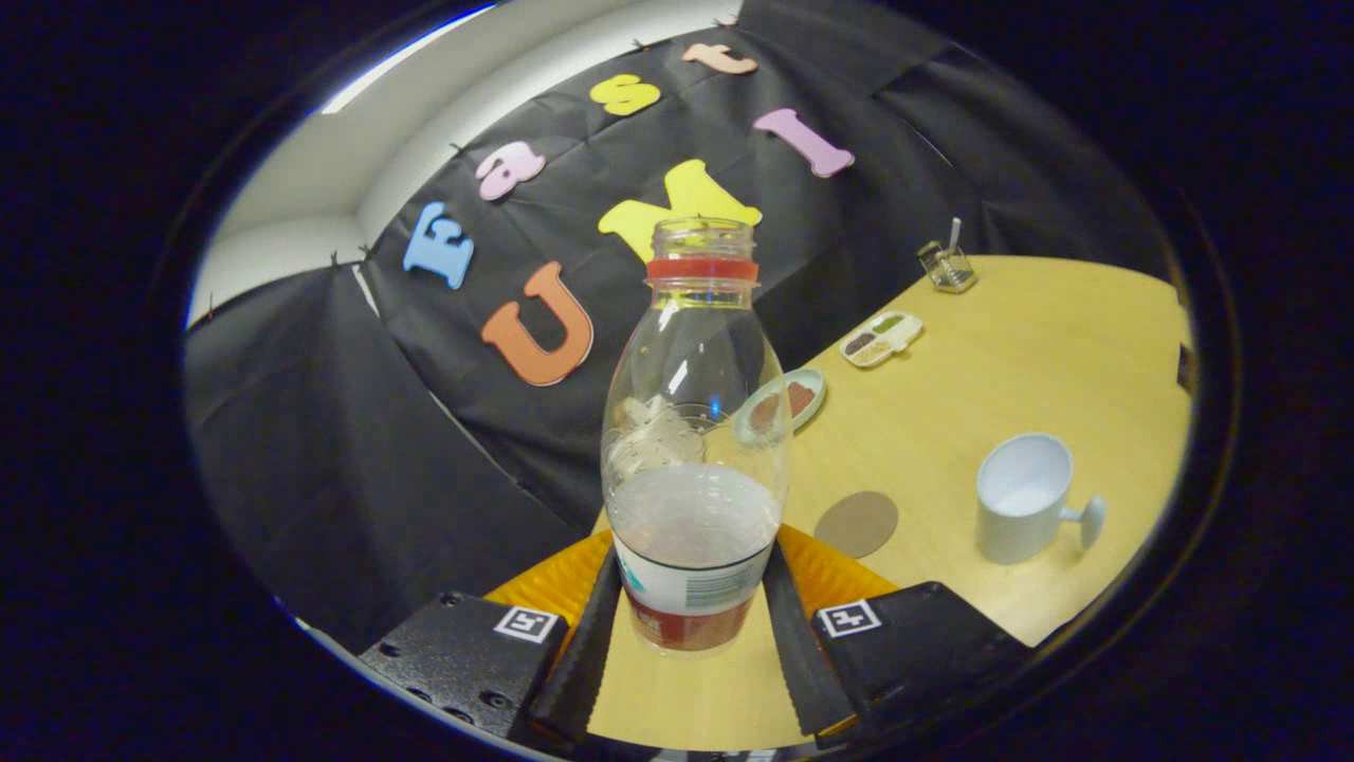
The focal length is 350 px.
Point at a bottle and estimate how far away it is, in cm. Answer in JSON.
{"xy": [698, 430], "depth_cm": 8.7}
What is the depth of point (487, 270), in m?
0.773
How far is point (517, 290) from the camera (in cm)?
79.0
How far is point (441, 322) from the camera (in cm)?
80.6
